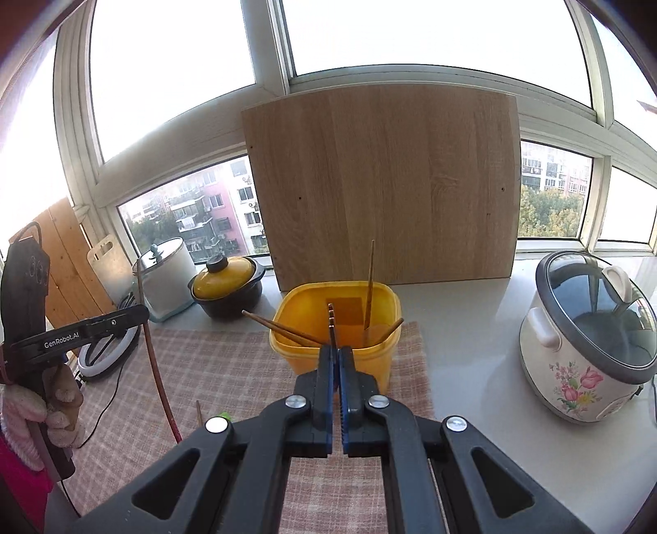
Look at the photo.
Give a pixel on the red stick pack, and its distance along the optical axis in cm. I can't spot any red stick pack.
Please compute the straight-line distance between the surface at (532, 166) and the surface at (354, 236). about 52.9 cm
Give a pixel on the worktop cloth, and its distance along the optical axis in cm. (221, 369), 41.3 cm
